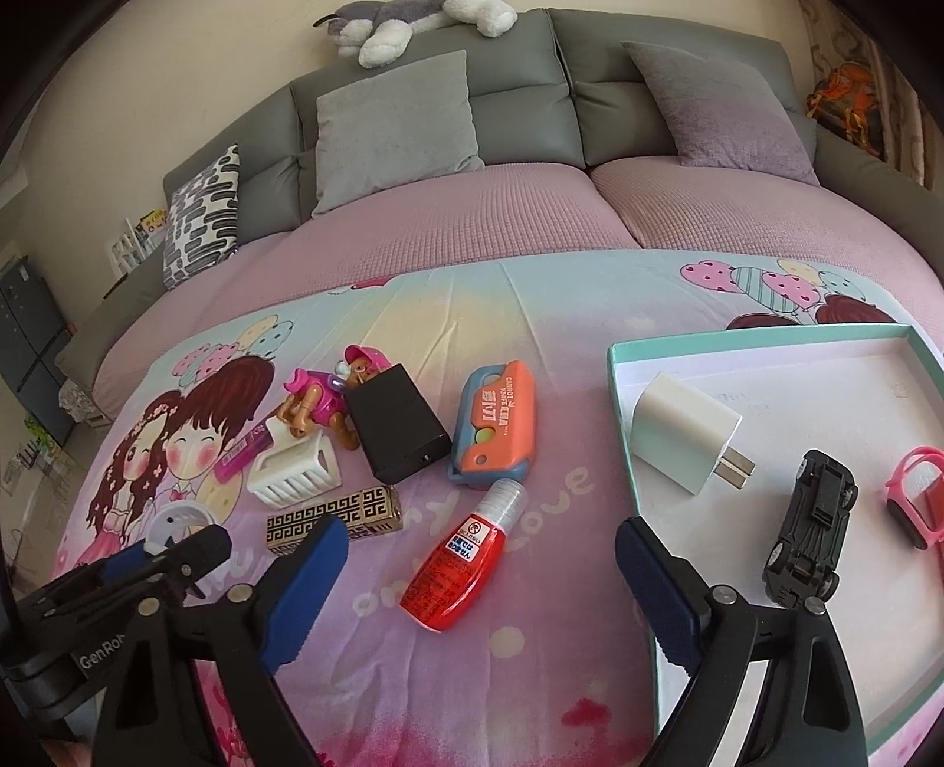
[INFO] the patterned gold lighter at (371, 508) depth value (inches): 6.7
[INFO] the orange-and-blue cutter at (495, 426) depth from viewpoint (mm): 178
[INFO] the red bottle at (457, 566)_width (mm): 25
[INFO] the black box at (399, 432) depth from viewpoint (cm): 17.7
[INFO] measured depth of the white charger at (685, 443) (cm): 12.6
